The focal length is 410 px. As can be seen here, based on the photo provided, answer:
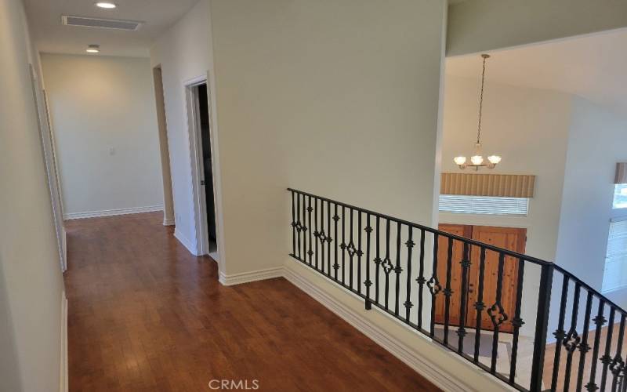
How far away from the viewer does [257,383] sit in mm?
2441

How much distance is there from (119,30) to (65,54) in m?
2.35

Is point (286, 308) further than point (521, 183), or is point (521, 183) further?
point (521, 183)

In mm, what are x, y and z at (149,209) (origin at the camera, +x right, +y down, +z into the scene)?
(-2939, 246, 7359)

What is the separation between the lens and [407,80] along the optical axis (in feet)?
14.4

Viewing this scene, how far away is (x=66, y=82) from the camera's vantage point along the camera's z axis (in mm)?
6496

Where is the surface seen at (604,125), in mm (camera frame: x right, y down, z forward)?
(5337, -1286, 7535)

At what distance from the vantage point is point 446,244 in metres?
7.68

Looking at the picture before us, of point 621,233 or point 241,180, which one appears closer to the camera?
point 241,180

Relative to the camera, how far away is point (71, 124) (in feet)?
21.7

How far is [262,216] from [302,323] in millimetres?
1210

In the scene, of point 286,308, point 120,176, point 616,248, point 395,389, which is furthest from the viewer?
point 616,248

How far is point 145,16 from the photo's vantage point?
4.12 metres

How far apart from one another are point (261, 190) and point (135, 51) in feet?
12.5

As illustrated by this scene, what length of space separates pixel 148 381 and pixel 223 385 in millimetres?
459

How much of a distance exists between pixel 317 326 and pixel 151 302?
4.93 feet

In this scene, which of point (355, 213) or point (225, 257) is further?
point (355, 213)

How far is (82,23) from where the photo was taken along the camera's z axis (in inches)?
170

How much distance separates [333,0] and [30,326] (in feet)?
12.3

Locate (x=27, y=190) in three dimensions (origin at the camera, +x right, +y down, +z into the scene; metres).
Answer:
(-1.22, -0.02, 1.76)

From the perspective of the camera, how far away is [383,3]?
13.9 feet

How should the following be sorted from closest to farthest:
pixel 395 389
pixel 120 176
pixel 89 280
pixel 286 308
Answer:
pixel 395 389
pixel 286 308
pixel 89 280
pixel 120 176

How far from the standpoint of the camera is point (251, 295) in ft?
12.1
